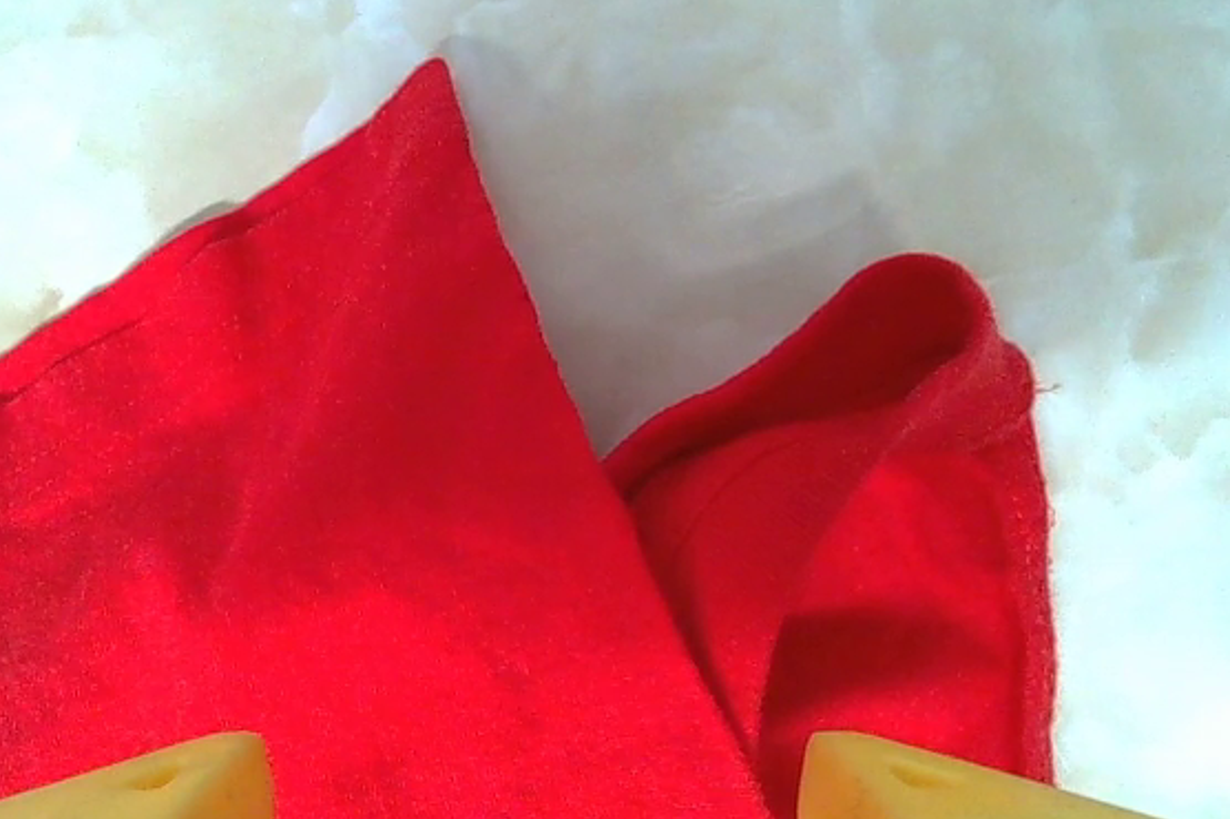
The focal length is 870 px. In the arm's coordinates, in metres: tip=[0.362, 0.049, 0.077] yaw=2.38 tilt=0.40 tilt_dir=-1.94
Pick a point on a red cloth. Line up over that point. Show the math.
Red cloth: pixel (282, 492)
Spot straight below the gripper: (565, 688)
Gap right in the image ≈ -0.043 m
Gap up in the image ≈ 0.026 m
Image right, in the arm's axes = (cos(yaw), sin(yaw)) = (cos(2.38), sin(2.38)) = (-0.724, 0.690)
Image up, in the arm's axes = (-sin(yaw), cos(yaw)) = (-0.690, -0.724)
Move = gap right × image right + gap up × image up = -0.043 × (-0.724, 0.690) + 0.026 × (-0.690, -0.724) = (0.013, -0.048) m
Target = tip + move = (0.362, 0.049) + (0.013, -0.048) = (0.375, 0.001) m
Distance to move = √(0.013² + (-0.048)²) = 0.050 m
Lined up to begin with (within 0.02 m)? 0.050 ≥ 0.02, so no
